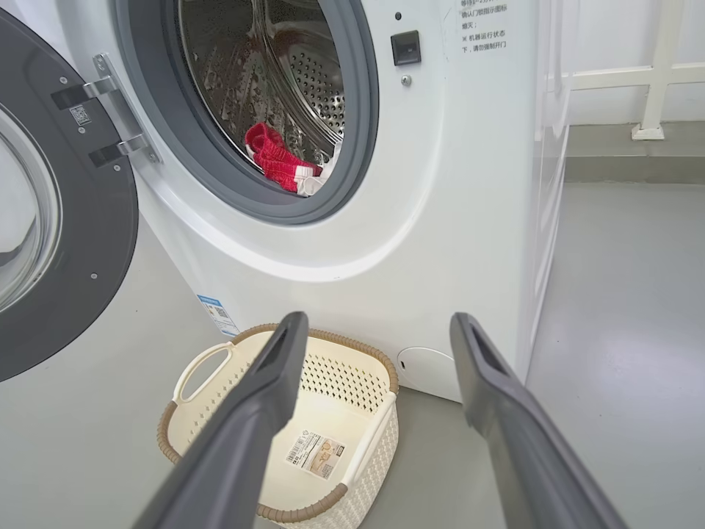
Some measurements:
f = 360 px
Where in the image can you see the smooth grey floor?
(689, 330)
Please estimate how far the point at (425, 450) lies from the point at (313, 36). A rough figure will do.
Approx. 73 centimetres
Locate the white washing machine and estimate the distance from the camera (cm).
(456, 220), 33 centimetres
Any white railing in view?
Yes
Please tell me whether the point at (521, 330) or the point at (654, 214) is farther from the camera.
The point at (654, 214)
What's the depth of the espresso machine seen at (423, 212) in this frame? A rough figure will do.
I can't see the espresso machine here.
